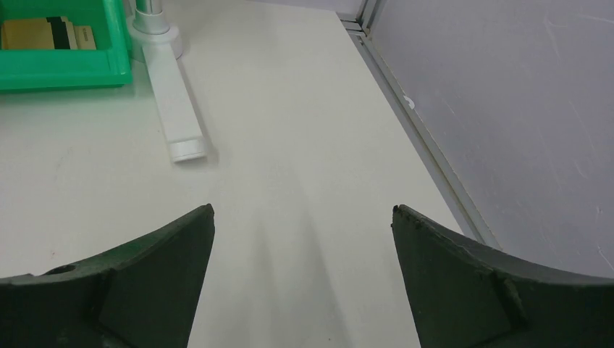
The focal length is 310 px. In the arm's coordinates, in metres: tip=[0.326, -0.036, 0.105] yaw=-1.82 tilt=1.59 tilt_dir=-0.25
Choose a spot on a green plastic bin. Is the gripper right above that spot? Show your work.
Green plastic bin: at (35, 69)
Where the gripper would land: (273, 285)
Error right in the picture ≈ -0.204 m
Error up in the picture ≈ 0.138 m
Picture right, in the arm's axes = (cos(yaw), sin(yaw)) = (cos(-1.82), sin(-1.82)) = (-0.247, -0.969)
Picture up, in the arm's axes = (-sin(yaw), cos(yaw)) = (0.969, -0.247)
Move = error right × picture right + error up × picture up = -0.204 × (-0.247, -0.969) + 0.138 × (0.969, -0.247) = (0.184, 0.164) m
Goal = tip + move = (0.326, -0.036) + (0.184, 0.164) = (0.510, 0.128) m
Distance to move = √(0.184² + 0.164²) = 0.246 m
Lined up (within 0.02 m)? 0.246 ≥ 0.02, so no
